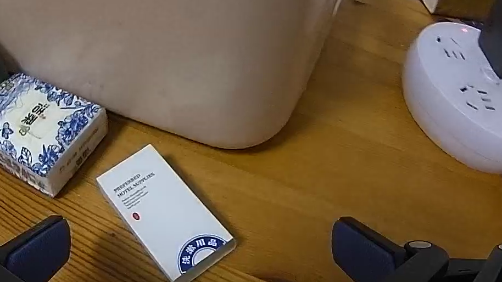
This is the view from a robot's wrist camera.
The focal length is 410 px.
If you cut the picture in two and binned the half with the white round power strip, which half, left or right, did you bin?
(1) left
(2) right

2

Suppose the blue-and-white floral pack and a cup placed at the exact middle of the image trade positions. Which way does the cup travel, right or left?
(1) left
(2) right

1

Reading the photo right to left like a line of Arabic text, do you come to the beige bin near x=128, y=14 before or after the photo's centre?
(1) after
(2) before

1

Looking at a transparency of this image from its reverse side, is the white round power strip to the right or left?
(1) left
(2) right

1

